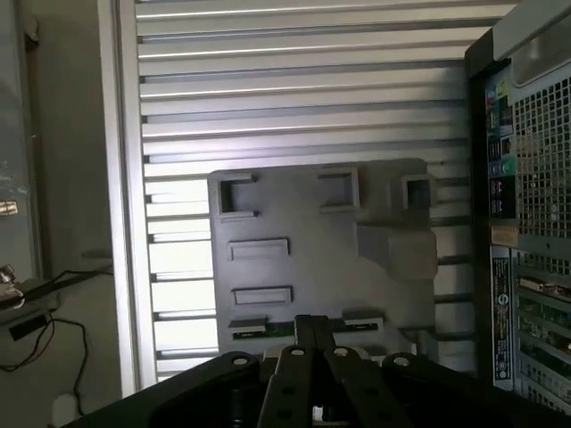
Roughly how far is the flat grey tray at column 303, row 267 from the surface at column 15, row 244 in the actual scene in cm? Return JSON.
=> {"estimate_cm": 110.7}
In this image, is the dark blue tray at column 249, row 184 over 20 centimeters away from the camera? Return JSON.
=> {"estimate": null}
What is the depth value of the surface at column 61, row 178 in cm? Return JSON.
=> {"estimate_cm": 115.8}
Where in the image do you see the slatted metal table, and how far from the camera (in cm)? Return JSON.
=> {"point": [303, 89], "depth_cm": 35.1}
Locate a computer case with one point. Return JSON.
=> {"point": [535, 160]}
